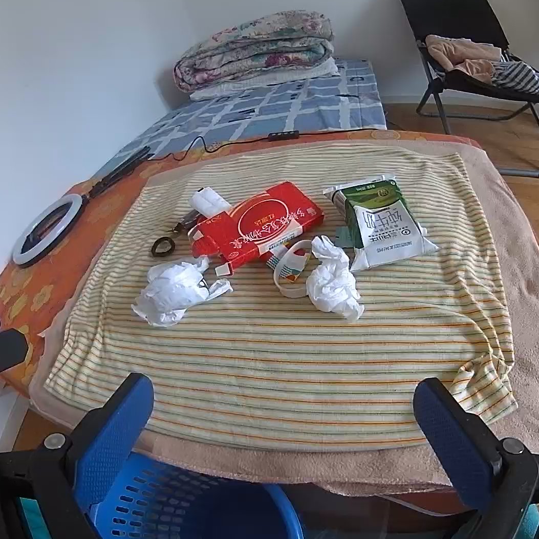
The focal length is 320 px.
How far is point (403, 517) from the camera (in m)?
0.367
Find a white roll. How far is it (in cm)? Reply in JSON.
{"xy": [210, 201], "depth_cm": 40.3}
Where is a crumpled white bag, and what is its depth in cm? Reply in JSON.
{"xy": [174, 295], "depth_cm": 28.4}
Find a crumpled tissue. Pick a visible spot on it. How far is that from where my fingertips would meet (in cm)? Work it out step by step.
Where the fingertips would meet: at (283, 370), depth ≈ 12.9 cm
Crumpled tissue: at (332, 282), depth ≈ 27.9 cm
Ahead = object depth - fingertip depth = 27.9 - 12.9 = 15.0 cm
Right of the fingertips ≈ 4.5 cm
Down from the fingertips ≈ -3.8 cm
Distance = sqrt(ahead^2 + right^2 + down^2) = sqrt(15.0^2 + 4.5^2 + (-3.8)^2) = 16.1 cm
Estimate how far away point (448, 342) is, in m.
0.246
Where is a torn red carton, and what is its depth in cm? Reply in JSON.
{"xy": [261, 228], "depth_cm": 34.7}
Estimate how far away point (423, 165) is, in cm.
43.1
